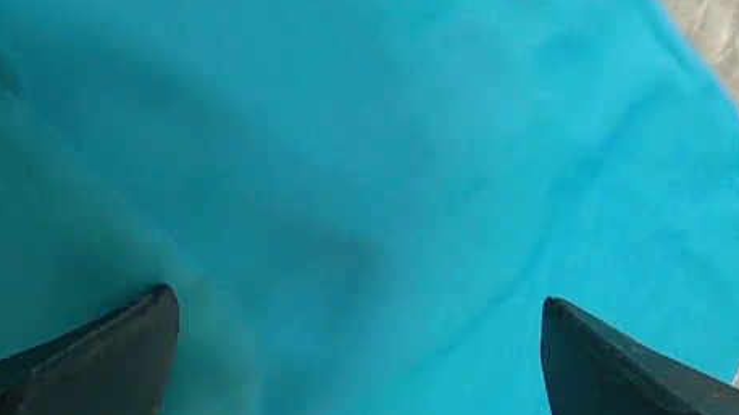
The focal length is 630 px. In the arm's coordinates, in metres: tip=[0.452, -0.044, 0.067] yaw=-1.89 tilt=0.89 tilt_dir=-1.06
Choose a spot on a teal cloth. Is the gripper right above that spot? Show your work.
Teal cloth: pixel (371, 96)
Spot straight below the gripper: (257, 258)
Gap right in the image: about 0.040 m
Gap up in the image: about 0.046 m
Image right, in the arm's axes = (cos(yaw), sin(yaw)) = (cos(-1.89), sin(-1.89)) = (-0.314, -0.949)
Image up, in the arm's axes = (-sin(yaw), cos(yaw)) = (0.949, -0.314)
Move = gap right * image right + gap up * image up = 0.040 * (-0.314, -0.949) + 0.046 * (0.949, -0.314) = (0.031, -0.052) m
Target = tip + move = (0.452, -0.044) + (0.031, -0.052) = (0.483, -0.096) m
Length of the move = sqrt(0.031^2 + (-0.052)^2) = 0.061 m
Lined up (within 0.02 m)? 0.061 >= 0.02, so no
